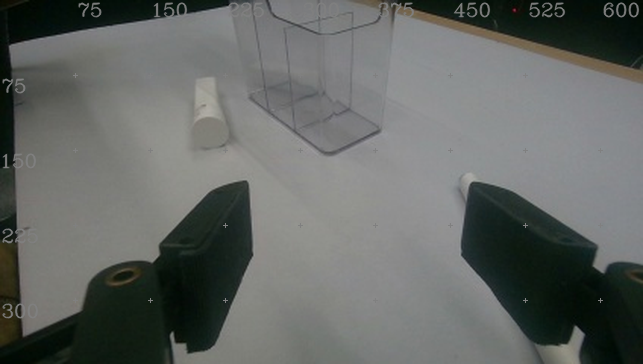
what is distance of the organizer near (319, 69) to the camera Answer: 20.0 centimeters.
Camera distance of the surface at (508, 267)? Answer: 7.8 centimeters.
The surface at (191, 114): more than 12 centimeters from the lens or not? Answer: Yes.
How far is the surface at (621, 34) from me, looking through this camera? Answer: 137.2 centimeters.
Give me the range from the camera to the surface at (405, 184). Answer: 22.0 centimeters.
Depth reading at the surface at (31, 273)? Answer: 17.1 centimeters.
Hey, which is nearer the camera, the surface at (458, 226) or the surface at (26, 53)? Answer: The surface at (458, 226).
